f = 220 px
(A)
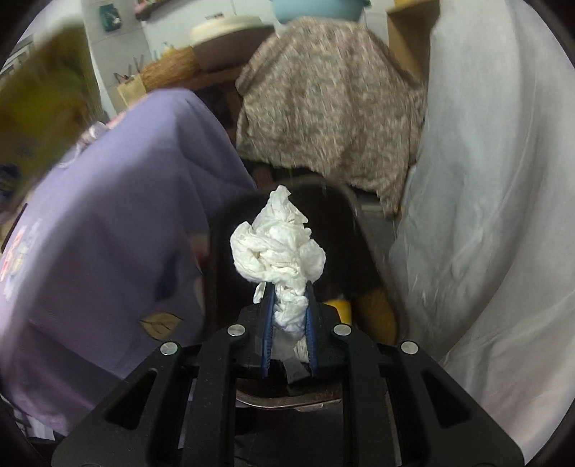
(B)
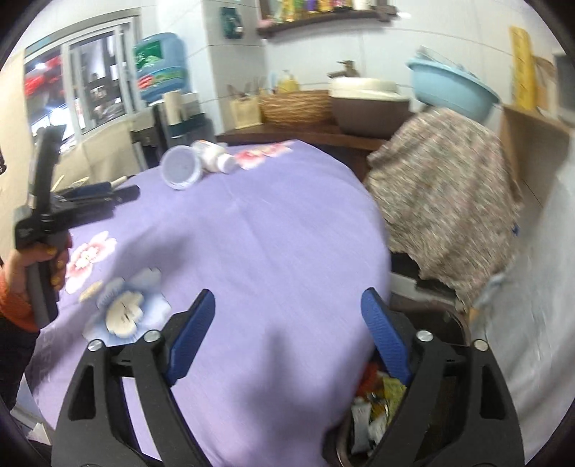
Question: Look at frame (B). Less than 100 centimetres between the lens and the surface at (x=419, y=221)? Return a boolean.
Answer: true

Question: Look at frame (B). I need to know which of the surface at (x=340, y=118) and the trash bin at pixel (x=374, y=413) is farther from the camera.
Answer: the surface at (x=340, y=118)

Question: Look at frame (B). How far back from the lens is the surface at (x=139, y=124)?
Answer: ~88.2 centimetres

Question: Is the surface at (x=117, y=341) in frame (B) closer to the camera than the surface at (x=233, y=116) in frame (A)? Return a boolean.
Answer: true

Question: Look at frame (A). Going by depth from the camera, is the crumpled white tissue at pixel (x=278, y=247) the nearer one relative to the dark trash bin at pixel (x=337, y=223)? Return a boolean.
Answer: true

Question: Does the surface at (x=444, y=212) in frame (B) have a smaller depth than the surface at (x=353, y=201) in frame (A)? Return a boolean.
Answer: false

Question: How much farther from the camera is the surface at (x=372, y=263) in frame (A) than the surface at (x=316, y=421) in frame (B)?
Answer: 12.3 centimetres

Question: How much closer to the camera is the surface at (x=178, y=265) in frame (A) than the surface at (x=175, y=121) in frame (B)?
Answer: 63.3 centimetres

